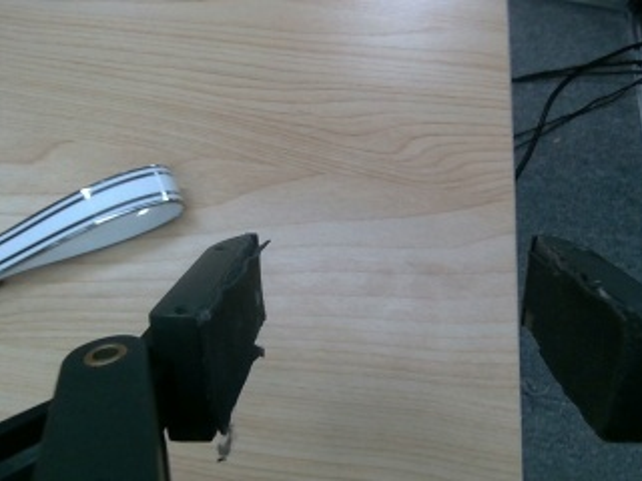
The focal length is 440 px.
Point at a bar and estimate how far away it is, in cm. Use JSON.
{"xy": [75, 233], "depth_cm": 15.4}
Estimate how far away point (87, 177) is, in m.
0.180
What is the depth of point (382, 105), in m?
0.207
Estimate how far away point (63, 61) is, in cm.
19.9
